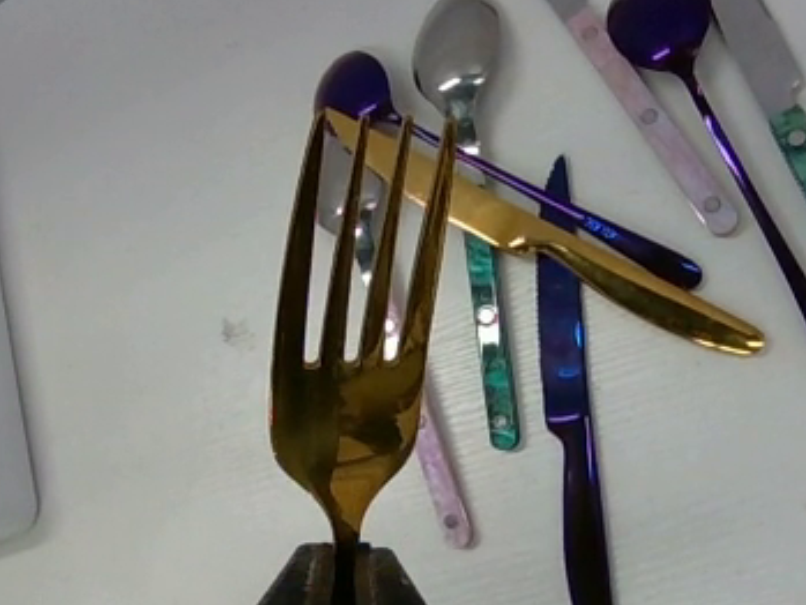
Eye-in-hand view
1. Plotting raw top-origin pixel (x, y) centers on a standard y-up chart, which point sits nearer the chart's bottom, the gold knife located at column 536, row 236 or the dark blue knife located at column 576, row 444?
The gold knife
2. If the gripper slid straight sideways into the dark blue knife located at column 576, row 444, which side of the dark blue knife located at column 576, row 444, as the camera sees it, would not take the hit, right or left?
Right
